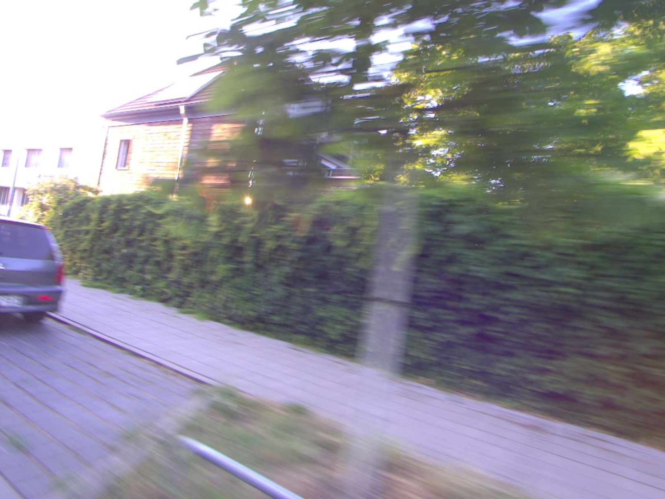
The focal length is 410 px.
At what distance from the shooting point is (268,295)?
7439mm

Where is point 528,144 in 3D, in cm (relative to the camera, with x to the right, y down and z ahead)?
(105, -54, 215)

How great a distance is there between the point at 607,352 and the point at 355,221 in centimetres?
364

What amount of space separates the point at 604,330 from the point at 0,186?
50.3 meters

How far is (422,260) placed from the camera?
5.63m

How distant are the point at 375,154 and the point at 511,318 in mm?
2981

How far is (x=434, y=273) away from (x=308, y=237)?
2.20 m

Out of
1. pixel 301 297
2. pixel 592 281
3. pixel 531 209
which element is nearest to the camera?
pixel 531 209

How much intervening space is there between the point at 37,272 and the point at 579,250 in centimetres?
678

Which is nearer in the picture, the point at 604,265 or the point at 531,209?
the point at 531,209

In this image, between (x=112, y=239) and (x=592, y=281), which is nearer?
(x=592, y=281)

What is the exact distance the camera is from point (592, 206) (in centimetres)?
190

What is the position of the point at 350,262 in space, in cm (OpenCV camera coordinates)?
(29, 20, 636)

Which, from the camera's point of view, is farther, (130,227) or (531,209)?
(130,227)

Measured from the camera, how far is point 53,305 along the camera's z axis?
18.8 ft

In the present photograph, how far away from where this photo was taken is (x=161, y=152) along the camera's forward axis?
15.6 metres

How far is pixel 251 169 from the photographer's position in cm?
257

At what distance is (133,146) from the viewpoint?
16.8 meters

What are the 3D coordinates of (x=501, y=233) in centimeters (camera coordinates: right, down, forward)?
(223, -19, 529)

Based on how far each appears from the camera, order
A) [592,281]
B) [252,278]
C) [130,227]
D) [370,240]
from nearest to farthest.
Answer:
[592,281]
[370,240]
[252,278]
[130,227]

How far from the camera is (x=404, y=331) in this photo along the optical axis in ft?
20.2

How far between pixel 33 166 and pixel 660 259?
1800 inches

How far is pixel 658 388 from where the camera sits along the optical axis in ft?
14.1
